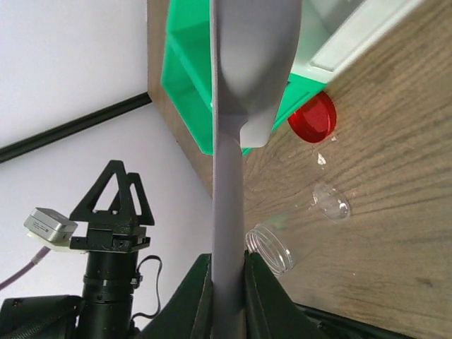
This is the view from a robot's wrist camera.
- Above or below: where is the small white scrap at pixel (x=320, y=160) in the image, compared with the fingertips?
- Above
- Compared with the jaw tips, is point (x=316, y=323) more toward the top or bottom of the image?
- Bottom
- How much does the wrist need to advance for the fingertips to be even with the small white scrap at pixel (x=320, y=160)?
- 0.246 meters
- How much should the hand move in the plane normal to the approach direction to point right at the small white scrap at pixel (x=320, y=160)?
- Right by 0.116 meters / down by 0.064 meters
